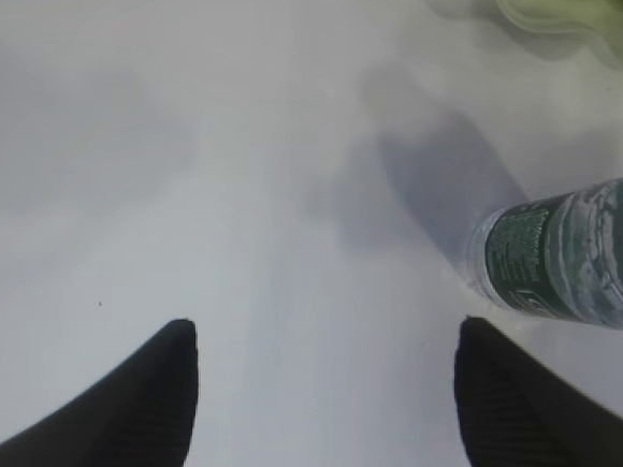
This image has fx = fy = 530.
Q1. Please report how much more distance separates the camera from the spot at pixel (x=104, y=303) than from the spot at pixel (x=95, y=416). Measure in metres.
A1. 0.18 m

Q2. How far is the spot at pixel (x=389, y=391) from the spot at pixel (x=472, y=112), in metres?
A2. 0.16 m

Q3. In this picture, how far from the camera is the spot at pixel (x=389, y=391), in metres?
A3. 0.28 m

